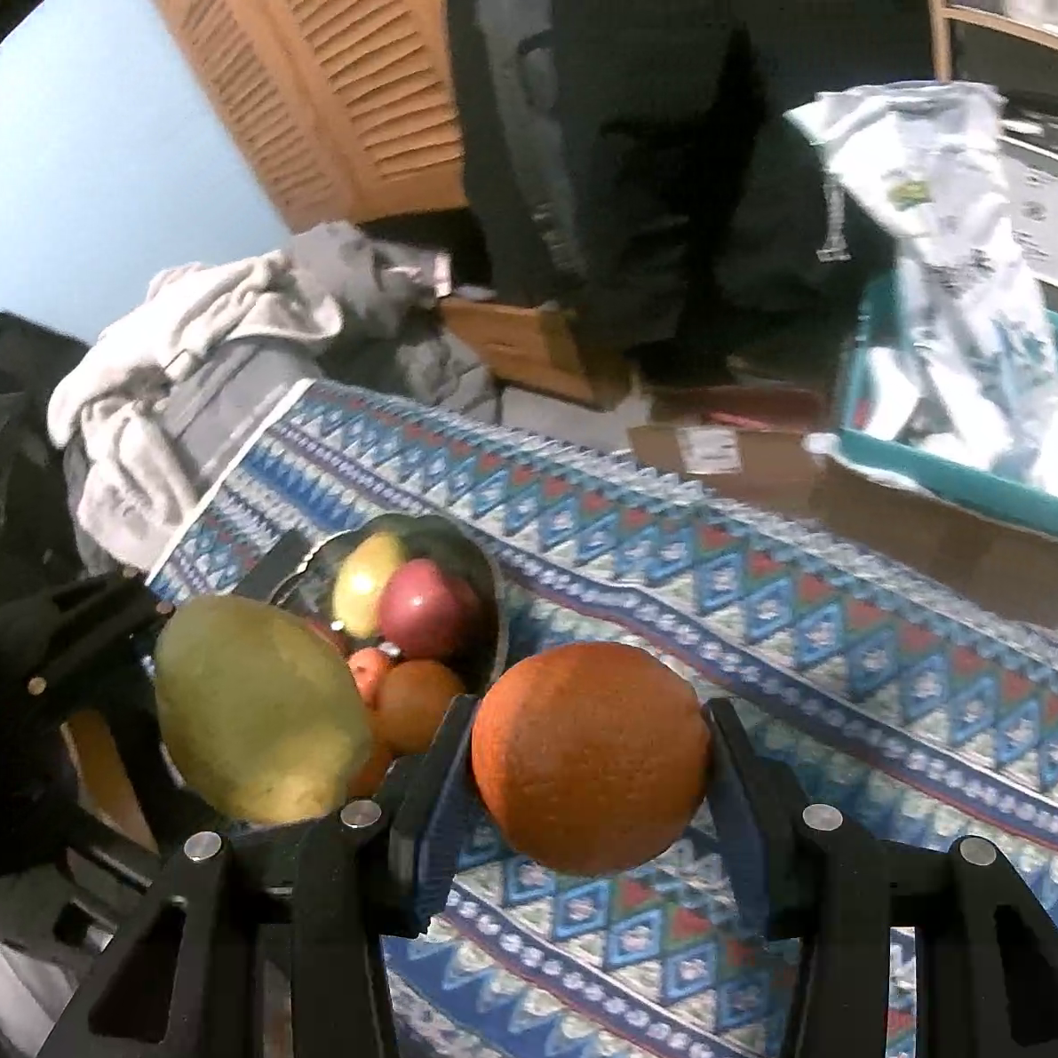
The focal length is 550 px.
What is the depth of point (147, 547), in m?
0.528
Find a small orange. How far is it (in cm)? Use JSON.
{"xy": [413, 696], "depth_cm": 30.8}
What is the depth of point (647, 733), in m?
0.090
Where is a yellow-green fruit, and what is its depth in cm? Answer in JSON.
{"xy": [265, 731], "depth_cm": 12.5}
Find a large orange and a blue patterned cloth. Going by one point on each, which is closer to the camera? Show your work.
Large orange: pixel (591, 743), depth ≈ 8.8 cm
Blue patterned cloth: pixel (615, 1012), depth ≈ 23.0 cm
Comparison: 8.8 < 23.0
Closer to the camera: large orange
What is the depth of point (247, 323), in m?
0.533
